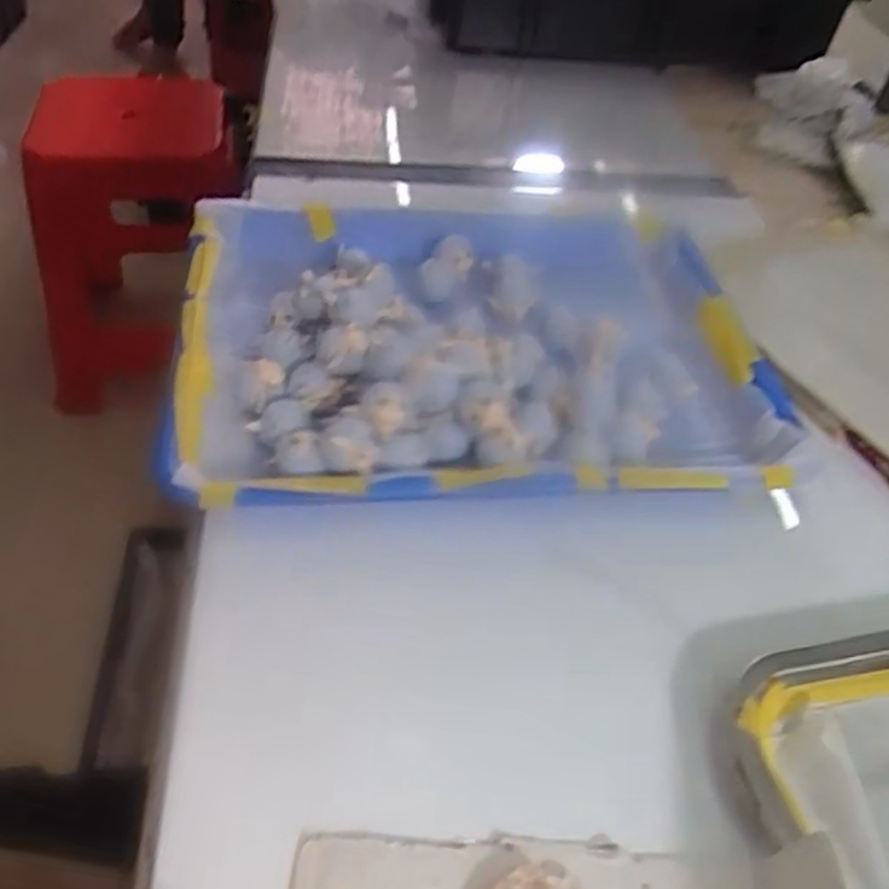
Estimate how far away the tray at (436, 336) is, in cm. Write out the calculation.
Edge pixels: (157, 430), (802, 426)
Physical span ≈ 37.3 cm
Apparent span = √((802 - 157)² + (430 - 426)²) = 645 px
Focal length ≈ 810 px
Distance = focal length · physical span / apparent span = 810 · 37.3 / 645 = 46.8 cm
